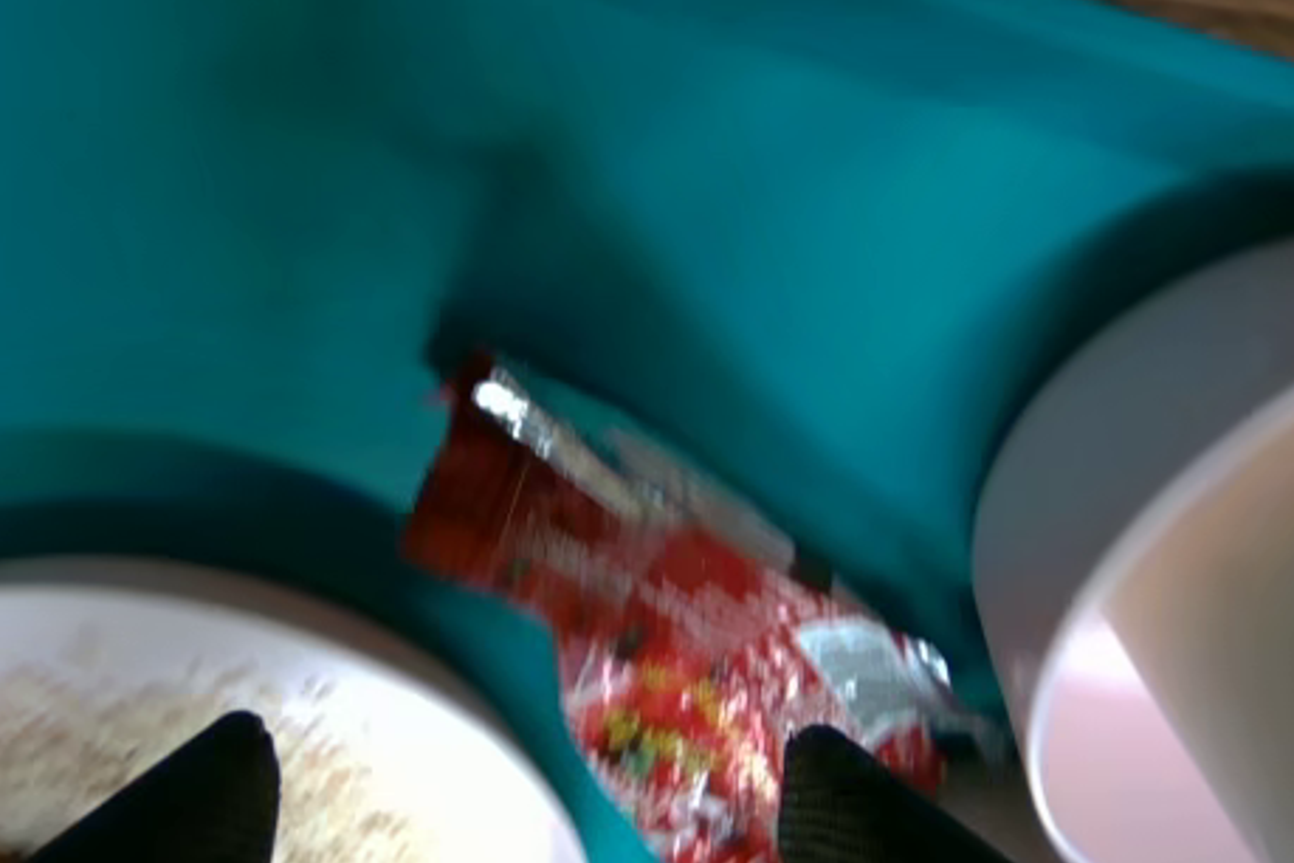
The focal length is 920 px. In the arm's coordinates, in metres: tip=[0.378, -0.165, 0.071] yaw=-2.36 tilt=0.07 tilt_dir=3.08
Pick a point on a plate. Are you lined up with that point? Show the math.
Plate: pixel (114, 630)
Going straight down, the gripper lands at: (518, 563)
Error right in the image ≈ -0.075 m
Error up in the image ≈ -0.038 m
Image right, in the arm's axes = (cos(yaw), sin(yaw)) = (cos(-2.36), sin(-2.36)) = (-0.710, -0.704)
Image up, in the arm's axes = (-sin(yaw), cos(yaw)) = (0.704, -0.710)
Move = error right × image right + error up × image up = -0.075 × (-0.710, -0.704) + (-0.038) × (0.704, -0.710) = (0.026, 0.080) m
Goal = tip + move = (0.378, -0.165) + (0.026, 0.080) = (0.404, -0.085) m
Length of the move = √(0.026² + 0.080²) = 0.084 m
Lined up (within 0.02 m)? 0.084 ≥ 0.02, so no
